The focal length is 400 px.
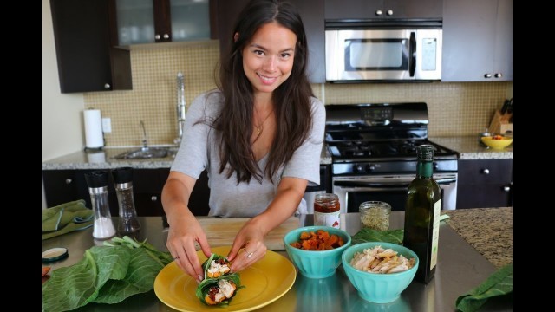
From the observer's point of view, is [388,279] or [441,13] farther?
[441,13]

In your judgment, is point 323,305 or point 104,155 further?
point 104,155

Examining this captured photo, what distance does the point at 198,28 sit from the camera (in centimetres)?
262

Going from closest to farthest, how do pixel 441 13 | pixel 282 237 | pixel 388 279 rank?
1. pixel 388 279
2. pixel 282 237
3. pixel 441 13

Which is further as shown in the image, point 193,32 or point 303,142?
point 193,32

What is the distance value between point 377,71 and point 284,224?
176 cm

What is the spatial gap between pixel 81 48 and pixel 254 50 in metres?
1.96

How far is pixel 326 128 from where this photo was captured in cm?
292

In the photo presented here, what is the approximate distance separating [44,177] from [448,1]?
281cm

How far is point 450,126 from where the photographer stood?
9.96 feet

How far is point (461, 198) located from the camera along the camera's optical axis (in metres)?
2.46

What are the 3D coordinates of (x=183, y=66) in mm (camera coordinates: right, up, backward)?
(-704, 672, -2994)

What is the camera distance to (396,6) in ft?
8.34

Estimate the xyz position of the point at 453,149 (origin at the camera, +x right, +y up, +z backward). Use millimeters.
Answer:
(1098, 41, -2500)

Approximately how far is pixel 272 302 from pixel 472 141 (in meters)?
2.45

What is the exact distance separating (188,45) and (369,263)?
246 centimetres

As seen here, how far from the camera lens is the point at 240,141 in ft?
4.52

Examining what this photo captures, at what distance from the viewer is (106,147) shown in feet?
10.2

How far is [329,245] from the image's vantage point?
871 millimetres

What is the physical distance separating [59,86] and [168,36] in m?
0.85

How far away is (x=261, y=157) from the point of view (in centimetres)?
142

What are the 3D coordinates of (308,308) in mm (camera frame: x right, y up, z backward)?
(58, -288, -753)

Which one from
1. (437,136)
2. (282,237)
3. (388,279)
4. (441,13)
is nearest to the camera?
(388,279)
